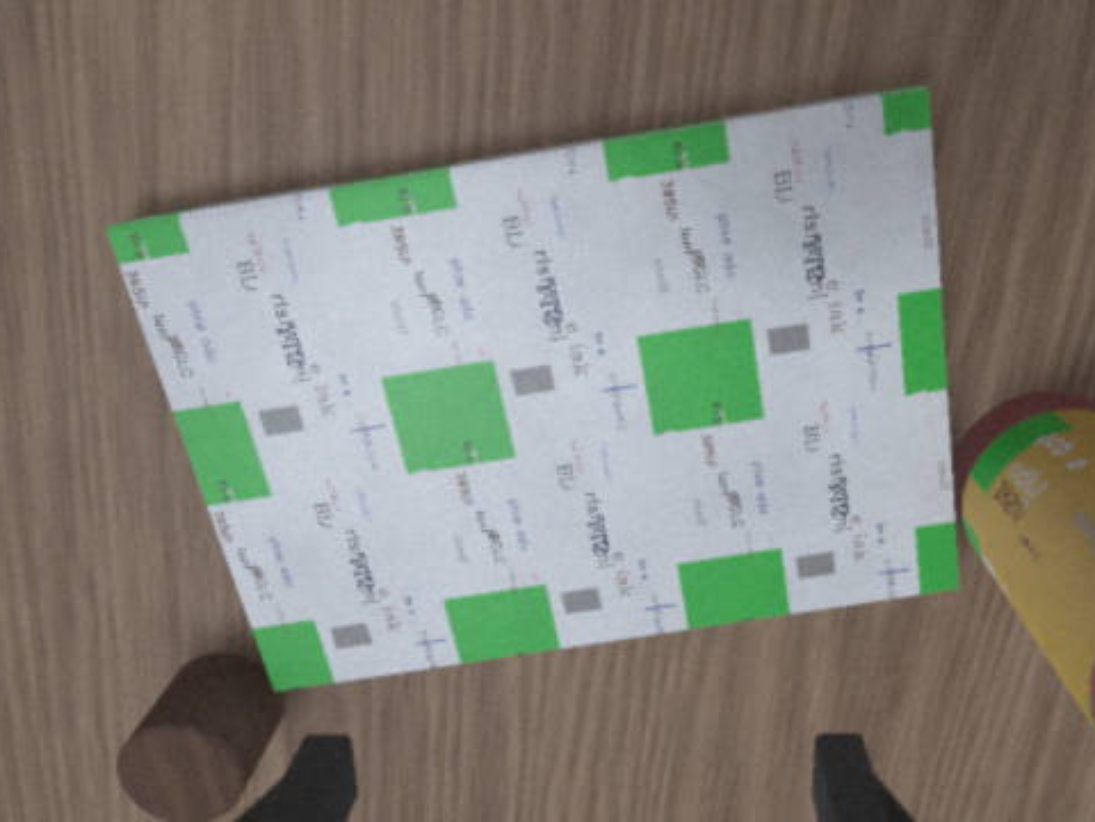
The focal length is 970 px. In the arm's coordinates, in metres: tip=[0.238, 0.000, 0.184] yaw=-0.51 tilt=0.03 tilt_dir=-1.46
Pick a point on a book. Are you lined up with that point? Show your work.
Book: pixel (566, 389)
Going straight down, the gripper lands at: (612, 400)
Gap right in the image ≈ -0.012 m
Gap up in the image ≈ 0.003 m
Image right, in the arm's axes = (cos(yaw), sin(yaw)) = (cos(-0.51), sin(-0.51)) = (0.873, -0.488)
Image up, in the arm's axes = (-sin(yaw), cos(yaw)) = (0.488, 0.873)
Move = gap right × image right + gap up × image up = -0.012 × (0.873, -0.488) + 0.003 × (0.488, 0.873) = (-0.009, 0.008) m
Target = tip + move = (0.238, 0.000) + (-0.009, 0.008) = (0.229, 0.008) m
Length of the move = √((-0.009)² + 0.008²) = 0.012 m
Lined up (within 0.02 m)? 0.012 < 0.02, so yes
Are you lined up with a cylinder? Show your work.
Cylinder: pixel (201, 738)
Going straight down, the gripper lands at: (612, 400)
Gap right in the image ≈ -0.114 m
Gap up in the image ≈ -0.090 m
Image right, in the arm's axes = (cos(yaw), sin(yaw)) = (cos(-0.51), sin(-0.51)) = (0.873, -0.488)
Image up, in the arm's axes = (-sin(yaw), cos(yaw)) = (0.488, 0.873)
Move = gap right × image right + gap up × image up = -0.114 × (0.873, -0.488) + (-0.090) × (0.488, 0.873) = (-0.143, -0.023) m
Target = tip + move = (0.238, 0.000) + (-0.143, -0.023) = (0.095, -0.023) m
Length of the move = √((-0.143)² + (-0.023)²) = 0.145 m
Lined up (within 0.02 m)? 0.145 ≥ 0.02, so no
